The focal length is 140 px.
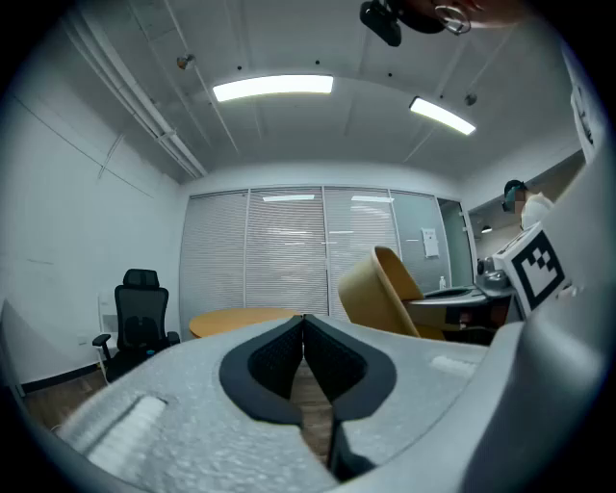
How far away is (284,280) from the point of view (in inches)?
72.21

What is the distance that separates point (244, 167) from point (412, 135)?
3.312 metres

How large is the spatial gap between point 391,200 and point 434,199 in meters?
1.091

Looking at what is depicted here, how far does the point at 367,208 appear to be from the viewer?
2.087 m

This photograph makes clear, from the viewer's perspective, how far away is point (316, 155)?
2.221 metres

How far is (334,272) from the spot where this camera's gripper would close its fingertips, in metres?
1.833

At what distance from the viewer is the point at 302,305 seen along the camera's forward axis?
1783 mm

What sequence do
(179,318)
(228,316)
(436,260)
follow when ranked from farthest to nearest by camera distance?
(436,260), (179,318), (228,316)

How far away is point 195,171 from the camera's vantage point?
1959mm

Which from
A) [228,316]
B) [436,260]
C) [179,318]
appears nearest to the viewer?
[228,316]

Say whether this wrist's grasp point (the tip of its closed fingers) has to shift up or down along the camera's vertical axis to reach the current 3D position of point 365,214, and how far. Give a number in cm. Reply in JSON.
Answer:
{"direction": "up", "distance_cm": 51.0}

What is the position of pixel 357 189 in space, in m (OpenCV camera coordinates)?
(0.786, -0.878, 2.146)

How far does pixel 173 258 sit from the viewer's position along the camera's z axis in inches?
67.37

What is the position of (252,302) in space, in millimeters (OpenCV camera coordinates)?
(-720, 762, 1754)

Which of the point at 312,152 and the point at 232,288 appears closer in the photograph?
the point at 232,288

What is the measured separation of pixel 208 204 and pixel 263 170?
3.367 ft

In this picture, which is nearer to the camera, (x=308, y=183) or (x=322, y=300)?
(x=322, y=300)

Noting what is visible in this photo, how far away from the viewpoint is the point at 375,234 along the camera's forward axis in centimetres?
201.2

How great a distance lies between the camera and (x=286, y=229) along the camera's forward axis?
1.965 metres

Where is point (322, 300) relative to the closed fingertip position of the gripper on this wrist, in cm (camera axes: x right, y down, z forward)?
(18.8, 67.9, 169.7)

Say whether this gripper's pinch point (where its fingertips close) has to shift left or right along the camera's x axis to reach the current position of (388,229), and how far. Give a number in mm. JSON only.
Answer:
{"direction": "right", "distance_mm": 1217}

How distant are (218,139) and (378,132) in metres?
3.103

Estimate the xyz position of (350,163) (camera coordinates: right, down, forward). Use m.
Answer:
(0.733, -1.390, 2.231)

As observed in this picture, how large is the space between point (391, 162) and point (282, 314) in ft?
9.974

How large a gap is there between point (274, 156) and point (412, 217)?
99.12 inches

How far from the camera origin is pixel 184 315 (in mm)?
1640

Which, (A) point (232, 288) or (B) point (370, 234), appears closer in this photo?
(A) point (232, 288)
